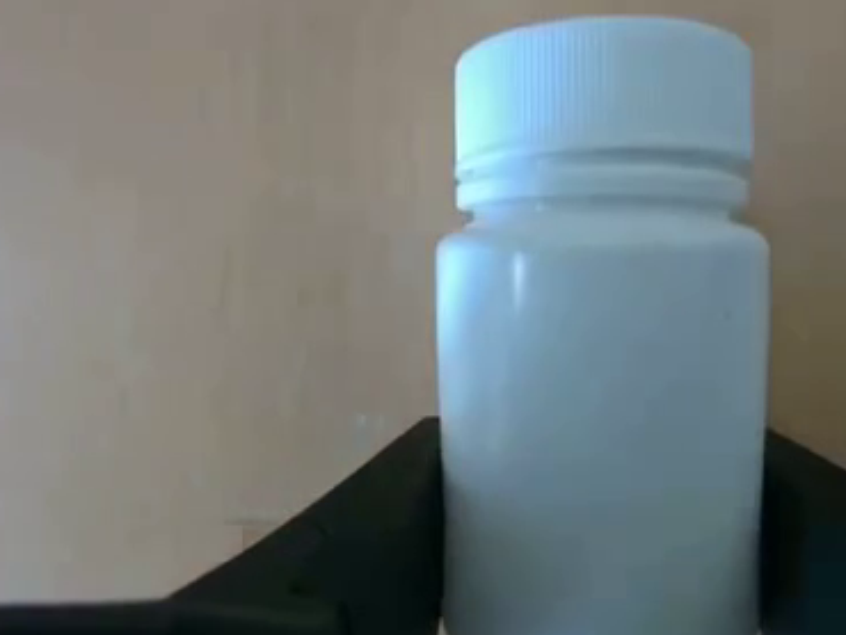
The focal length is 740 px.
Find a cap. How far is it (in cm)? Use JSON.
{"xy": [600, 83], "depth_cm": 7.7}
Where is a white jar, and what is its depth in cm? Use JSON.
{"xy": [600, 300], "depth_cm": 7.7}
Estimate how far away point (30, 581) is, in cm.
11.4
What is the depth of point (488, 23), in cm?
10.2
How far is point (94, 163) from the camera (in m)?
0.110
